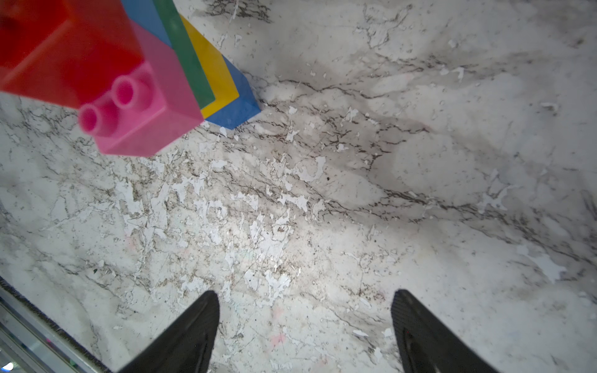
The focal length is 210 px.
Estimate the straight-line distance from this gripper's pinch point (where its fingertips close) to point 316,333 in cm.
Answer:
11.2

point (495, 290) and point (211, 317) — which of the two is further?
point (495, 290)

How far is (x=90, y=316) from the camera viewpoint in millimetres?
233

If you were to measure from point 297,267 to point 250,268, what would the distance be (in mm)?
45

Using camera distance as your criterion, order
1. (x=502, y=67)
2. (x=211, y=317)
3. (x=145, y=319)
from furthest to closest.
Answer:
(x=145, y=319) > (x=502, y=67) > (x=211, y=317)

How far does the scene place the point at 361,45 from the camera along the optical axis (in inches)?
6.36

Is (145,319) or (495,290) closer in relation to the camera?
(495,290)

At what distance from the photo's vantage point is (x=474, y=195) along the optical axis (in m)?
0.153

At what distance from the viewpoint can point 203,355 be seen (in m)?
0.084

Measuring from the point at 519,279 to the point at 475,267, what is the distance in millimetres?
29

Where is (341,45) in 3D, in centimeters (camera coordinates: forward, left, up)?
(16.4, -3.3, 10.2)

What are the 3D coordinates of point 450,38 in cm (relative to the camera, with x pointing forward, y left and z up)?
(15.0, -10.8, 9.9)

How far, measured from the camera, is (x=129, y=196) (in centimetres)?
21.2

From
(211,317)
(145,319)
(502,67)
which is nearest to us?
(211,317)

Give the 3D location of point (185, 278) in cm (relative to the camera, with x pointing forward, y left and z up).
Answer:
(20.5, 11.2, -8.5)

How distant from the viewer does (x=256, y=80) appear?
0.588ft

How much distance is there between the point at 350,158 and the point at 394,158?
1.30 inches

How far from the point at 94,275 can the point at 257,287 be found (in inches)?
7.46

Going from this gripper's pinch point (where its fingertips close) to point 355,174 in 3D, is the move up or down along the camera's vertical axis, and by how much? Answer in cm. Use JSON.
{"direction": "up", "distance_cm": 5.9}

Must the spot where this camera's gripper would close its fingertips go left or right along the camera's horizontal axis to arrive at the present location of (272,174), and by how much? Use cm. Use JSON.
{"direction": "left", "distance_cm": 2.4}

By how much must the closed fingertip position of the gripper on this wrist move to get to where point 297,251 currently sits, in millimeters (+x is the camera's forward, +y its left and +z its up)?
(86, 3, -3)

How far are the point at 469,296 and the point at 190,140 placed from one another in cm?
26.1

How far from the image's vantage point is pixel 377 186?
6.50 inches

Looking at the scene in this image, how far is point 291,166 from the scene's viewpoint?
0.583 ft

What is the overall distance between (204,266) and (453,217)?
0.712 ft

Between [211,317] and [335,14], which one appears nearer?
[211,317]

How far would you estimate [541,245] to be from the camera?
0.480 feet
